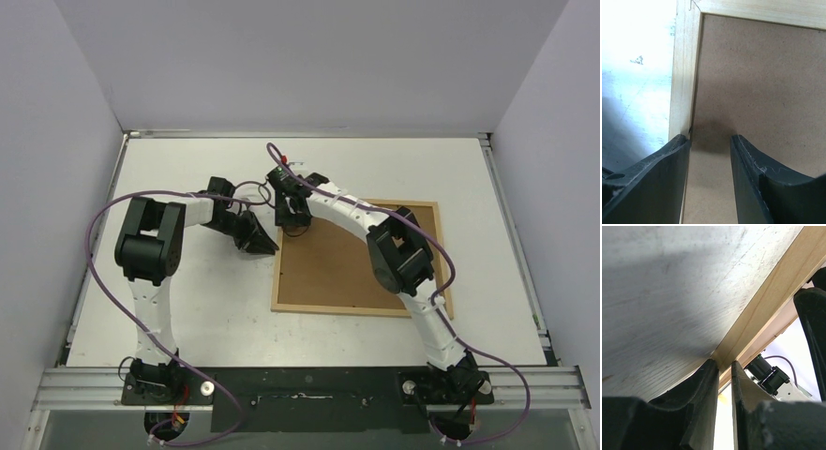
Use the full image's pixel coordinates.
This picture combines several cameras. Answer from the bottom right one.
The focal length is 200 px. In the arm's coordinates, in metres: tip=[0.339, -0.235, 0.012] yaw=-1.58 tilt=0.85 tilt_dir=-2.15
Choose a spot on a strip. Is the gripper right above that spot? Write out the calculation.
Strip: at (775, 282)
Going straight down, the gripper lands at: (722, 363)
Error right in the picture ~ 0.043 m
Error up in the picture ~ 0.057 m
Picture right, in the arm's axes = (cos(yaw), sin(yaw)) = (cos(-1.58), sin(-1.58)) = (-0.009, -1.000)
Picture up, in the arm's axes = (-sin(yaw), cos(yaw)) = (1.000, -0.009)
Move = error right * picture right + error up * picture up = 0.043 * (-0.009, -1.000) + 0.057 * (1.000, -0.009) = (0.057, -0.044) m
Target = tip + move = (0.339, -0.235) + (0.057, -0.044) = (0.396, -0.279) m
Length of the move = sqrt(0.057**2 + (-0.044)**2) = 0.072 m
Lined up (within 0.02 m)? 0.072 >= 0.02, so no
